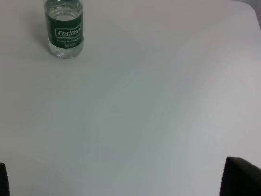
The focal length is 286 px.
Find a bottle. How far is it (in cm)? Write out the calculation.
Location: (65, 33)
Opposite edges: (47, 29), (82, 28)
Apparent size = √((82 − 47)² + (29 − 28)²) = 35 px
Real size ≈ 5.1 cm
Depth = focal length × real size / apparent size = 286 × 5.1 / 35 = 41.7 cm
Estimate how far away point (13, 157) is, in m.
0.347
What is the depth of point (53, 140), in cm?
36.5
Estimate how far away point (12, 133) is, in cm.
36.6
